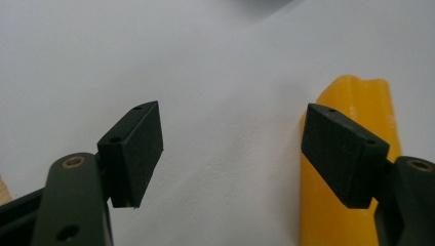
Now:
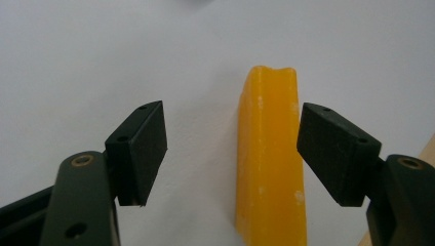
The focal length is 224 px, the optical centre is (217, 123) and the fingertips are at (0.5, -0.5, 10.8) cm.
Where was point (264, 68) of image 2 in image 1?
[352, 77]
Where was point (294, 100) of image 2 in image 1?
[390, 113]
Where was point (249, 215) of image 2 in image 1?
[344, 236]
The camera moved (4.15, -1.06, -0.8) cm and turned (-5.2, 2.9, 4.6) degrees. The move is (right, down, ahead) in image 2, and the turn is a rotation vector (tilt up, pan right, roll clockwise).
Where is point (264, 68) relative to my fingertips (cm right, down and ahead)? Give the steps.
Match in image 1: (352, 77)
Lens distortion: small
With the camera's turn undone = (352, 77) rotated by (5.2, -2.9, -4.6) degrees = (335, 47)
Disparity in x = 335 - 264 = 71 px
Pixels from centre = 335 - 217 = 118 px
Depth = (focal length * move right - pixels from centre * move ahead) / disparity = (224 * 4.15 - 118 * (-0.8)) / 71 = (929.6 - (-94.4)) / 71 = 1024 / 71 = 14.4 cm
Right of the camera = (x - centre x) * depth / focal length = (264 - 217) * 14.4 / 224 = 3.0 cm
Down from the camera = (y - centre y) * depth / focal length = (68 - 123) * 14.4 / 224 = -3.5 cm
From the fingertips = (right, down, depth) - fingertips = (3.0, -3.5, 14.4) - (0.5, -0.5, 10.8) = (2.5, -3.0, 3.6) cm
Would the fingertips close on that exact spot? no
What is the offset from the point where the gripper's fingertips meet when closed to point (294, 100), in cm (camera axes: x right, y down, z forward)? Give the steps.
Match in image 1: (390, 113)
Lens distortion: small
With the camera's turn undone = (390, 113) rotated by (5.2, -2.9, -4.6) degrees = (372, 80)
Disparity in x = 372 - 294 = 78 px
Pixels from centre = 372 - 217 = 155 px
Depth = (focal length * move right - pixels from centre * move ahead) / disparity = (224 * 4.15 - 155 * (-0.8)) / 78 = (929.6 - (-124)) / 78 = 1053.6 / 78 = 13.5 cm
Right of the camera = (x - centre x) * depth / focal length = (294 - 217) * 13.5 / 224 = 4.6 cm
Down from the camera = (y - centre y) * depth / focal length = (100 - 123) * 13.5 / 224 = -1.4 cm
From the fingertips = (right, down, depth) - fingertips = (4.6, -1.4, 13.5) - (0.5, -0.5, 10.8) = (4.1, -0.9, 2.7) cm
Would the fingertips close on that exact spot? no
